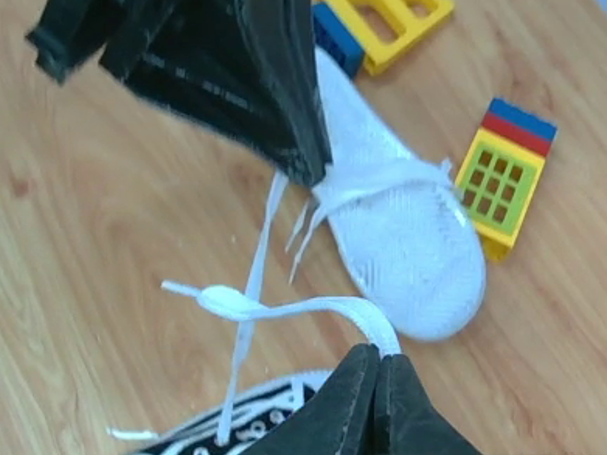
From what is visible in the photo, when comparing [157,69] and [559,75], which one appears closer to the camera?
[157,69]

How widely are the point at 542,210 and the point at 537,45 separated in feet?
0.628

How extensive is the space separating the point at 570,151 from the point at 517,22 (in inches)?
6.12

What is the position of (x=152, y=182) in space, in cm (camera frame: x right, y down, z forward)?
(-11.6, -3.4, 55.3)

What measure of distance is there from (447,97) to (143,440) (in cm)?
39.2

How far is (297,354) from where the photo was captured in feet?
1.627

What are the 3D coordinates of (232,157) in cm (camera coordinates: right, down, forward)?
(-5.6, -5.6, 57.0)

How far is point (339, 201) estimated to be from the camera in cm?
49.0

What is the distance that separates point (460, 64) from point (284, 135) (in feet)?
1.438

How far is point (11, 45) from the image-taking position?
601mm

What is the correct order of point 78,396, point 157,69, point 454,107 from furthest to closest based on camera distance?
point 454,107 > point 78,396 > point 157,69

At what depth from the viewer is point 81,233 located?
1.734 feet

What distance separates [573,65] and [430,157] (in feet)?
0.654

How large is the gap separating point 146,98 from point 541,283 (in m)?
0.396

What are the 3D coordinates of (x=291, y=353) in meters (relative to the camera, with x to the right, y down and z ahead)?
(-0.008, 0.094, 0.497)

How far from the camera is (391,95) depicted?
2.014 feet

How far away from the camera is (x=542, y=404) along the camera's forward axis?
0.490 m

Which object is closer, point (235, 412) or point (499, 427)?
point (235, 412)

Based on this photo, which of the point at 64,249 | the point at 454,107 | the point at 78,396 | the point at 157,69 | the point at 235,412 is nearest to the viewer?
the point at 157,69

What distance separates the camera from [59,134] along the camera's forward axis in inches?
22.31

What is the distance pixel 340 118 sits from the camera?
19.53 inches

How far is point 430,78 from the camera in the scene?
0.627 m

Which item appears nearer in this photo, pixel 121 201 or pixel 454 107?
pixel 121 201
